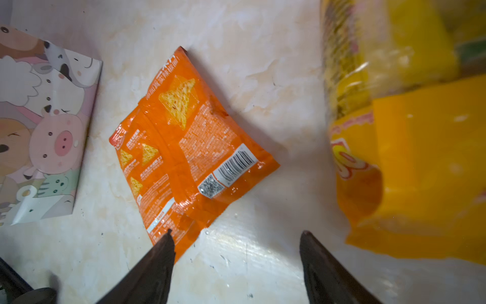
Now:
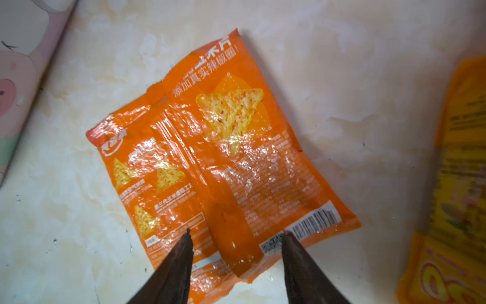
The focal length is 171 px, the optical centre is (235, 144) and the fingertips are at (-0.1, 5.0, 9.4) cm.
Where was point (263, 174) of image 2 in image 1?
[200, 136]
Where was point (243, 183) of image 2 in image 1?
[191, 147]
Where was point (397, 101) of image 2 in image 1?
[288, 43]
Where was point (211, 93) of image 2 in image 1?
[167, 91]
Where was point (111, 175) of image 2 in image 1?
[119, 161]
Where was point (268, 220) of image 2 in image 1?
[204, 168]
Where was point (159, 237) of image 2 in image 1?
[142, 195]
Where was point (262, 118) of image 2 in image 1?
[193, 97]
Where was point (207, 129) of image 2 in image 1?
[167, 115]
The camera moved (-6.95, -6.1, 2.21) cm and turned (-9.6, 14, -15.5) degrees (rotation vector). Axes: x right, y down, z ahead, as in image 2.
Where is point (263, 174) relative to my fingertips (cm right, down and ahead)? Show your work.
In image 1: (200, 136)
Lens distortion: small
Corrected for the turn = (200, 136) rotated by (9.6, -14, 15.5) degrees = (160, 89)
Disparity in x = 160 − 263 = -103 px
Pixels from centre = 160 − 235 = -75 px
Depth = (focal length × move right − pixels from centre × move ahead) / disparity = (171 × (-6.95) − (-75) × 2.21) / (-103) = (-1188.45 − (-165.75)) / (-103) = -1022.7 / (-103) = 9.9 cm
Right of the camera = (x − centre x) × depth / focal length = (263 − 235) × 9.9 / 171 = 1.6 cm
Down from the camera = (y − centre y) × depth / focal length = (174 − 144) × 9.9 / 171 = 1.7 cm
Offset = (right, down, depth) − fingertips = (1.6, 1.7, 9.9) − (-0.1, 5.0, 9.4) = (1.7, -3.3, 0.5) cm
Would the fingertips close on that exact spot? no
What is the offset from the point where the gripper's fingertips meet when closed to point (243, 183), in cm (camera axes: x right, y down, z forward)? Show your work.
In image 1: (191, 147)
Lens distortion: small
Corrected for the turn = (191, 147) rotated by (9.6, -14, 15.5) degrees = (147, 98)
Disparity in x = 147 − 243 = -96 px
Pixels from centre = 147 − 235 = -88 px
Depth = (focal length × move right − pixels from centre × move ahead) / disparity = (171 × (-6.95) − (-88) × 2.21) / (-96) = (-1188.45 − (-194.48)) / (-96) = -993.97 / (-96) = 10.4 cm
Right of the camera = (x − centre x) × depth / focal length = (243 − 235) × 10.4 / 171 = 0.5 cm
Down from the camera = (y − centre y) × depth / focal length = (183 − 144) × 10.4 / 171 = 2.4 cm
Offset = (right, down, depth) − fingertips = (0.5, 2.4, 10.4) − (-0.1, 5.0, 9.4) = (0.6, -2.6, 1.0) cm
Would the fingertips close on that exact spot? no
